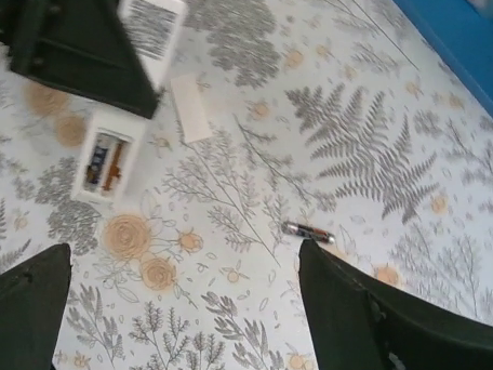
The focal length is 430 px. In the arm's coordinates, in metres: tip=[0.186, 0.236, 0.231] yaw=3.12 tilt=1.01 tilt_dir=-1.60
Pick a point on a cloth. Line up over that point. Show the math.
Cloth: pixel (183, 260)
Spot straight below the gripper: (185, 255)
Gap right in the picture ~ -0.003 m
Gap up in the picture ~ -0.004 m
Picture right, in the arm's axes = (cos(yaw), sin(yaw)) = (cos(3.12), sin(3.12)) = (-1.000, 0.022)
Picture up, in the arm's axes = (-sin(yaw), cos(yaw)) = (-0.022, -1.000)
Move = gap right * picture right + gap up * picture up = -0.003 * (-1.000, 0.022) + (-0.004) * (-0.022, -1.000) = (0.003, 0.004) m
Goal = tip + move = (0.186, 0.236) + (0.003, 0.004) = (0.189, 0.240) m
Distance to move = sqrt(0.003**2 + 0.004**2) = 0.005 m
Lined up before the move (within 0.02 m)? 0.005 < 0.02, so yes
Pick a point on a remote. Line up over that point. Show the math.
Remote: pixel (151, 29)
Spot straight below the gripper: (185, 255)
Gap right in the picture ~ -0.020 m
Gap up in the picture ~ 0.125 m
Picture right, in the arm's axes = (cos(yaw), sin(yaw)) = (cos(3.12), sin(3.12)) = (-1.000, 0.022)
Picture up, in the arm's axes = (-sin(yaw), cos(yaw)) = (-0.022, -1.000)
Move = gap right * picture right + gap up * picture up = -0.020 * (-1.000, 0.022) + 0.125 * (-0.022, -1.000) = (0.017, -0.125) m
Goal = tip + move = (0.186, 0.236) + (0.017, -0.125) = (0.203, 0.111) m
Distance to move = sqrt(0.017**2 + (-0.125)**2) = 0.126 m
Lined up before the move (within 0.02 m)? 0.126 >= 0.02, so no
